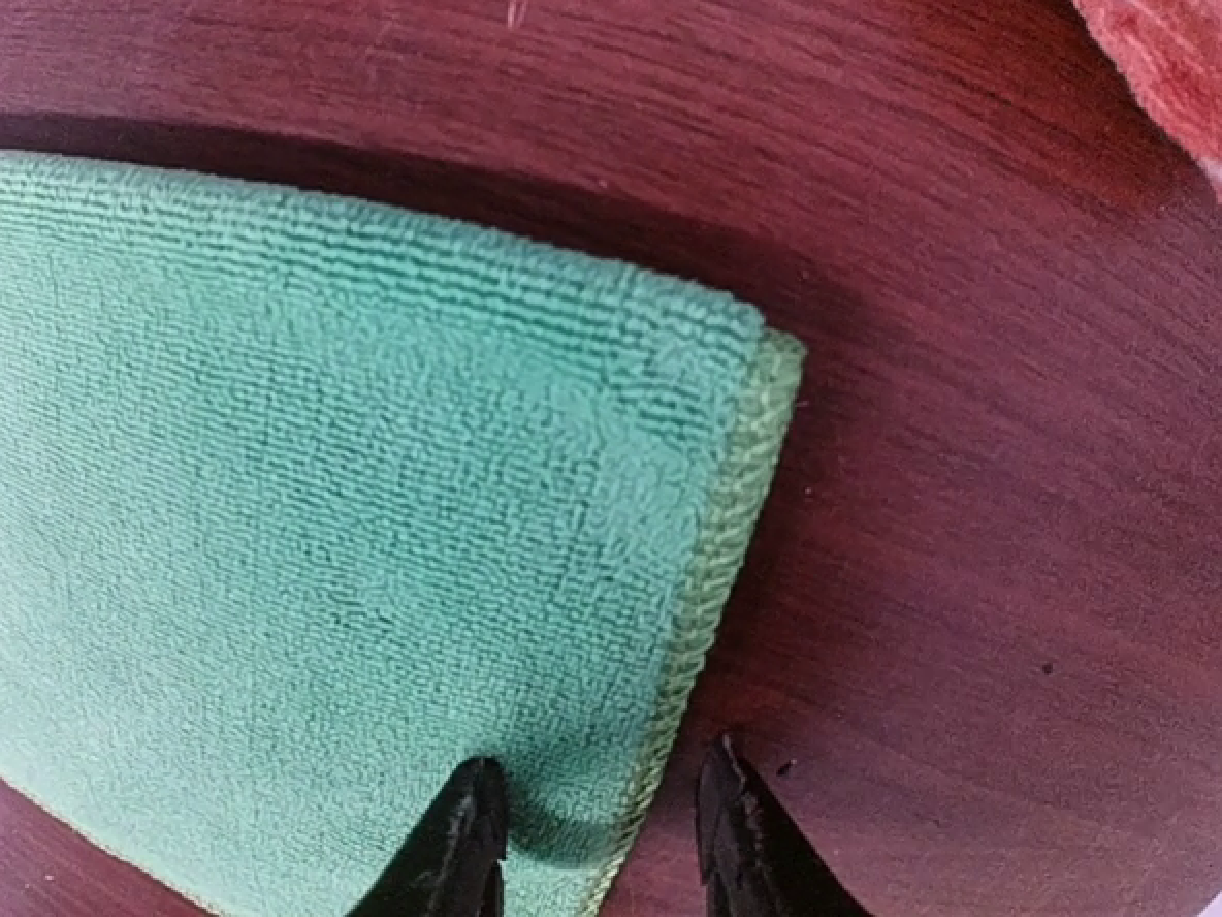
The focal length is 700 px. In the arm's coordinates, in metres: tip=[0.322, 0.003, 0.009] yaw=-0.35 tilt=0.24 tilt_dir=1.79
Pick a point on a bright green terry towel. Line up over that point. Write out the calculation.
Bright green terry towel: at (327, 498)
Where the gripper would land: (603, 791)
Offset right in the picture ≈ -0.032 m
Offset up in the picture ≈ 0.047 m
Picture right, in the arm's axes = (cos(yaw), sin(yaw)) = (cos(-0.35), sin(-0.35)) = (0.939, -0.343)
Picture up, in the arm's axes = (-sin(yaw), cos(yaw)) = (0.343, 0.939)
Move = offset right × picture right + offset up × picture up = -0.032 × (0.939, -0.343) + 0.047 × (0.343, 0.939) = (-0.014, 0.055) m
New position = tip + move = (0.322, 0.003) + (-0.014, 0.055) = (0.308, 0.058) m
Distance to move = √((-0.014)² + 0.055²) = 0.057 m
Lined up to begin with (within 0.02 m)? 0.057 ≥ 0.02, so no
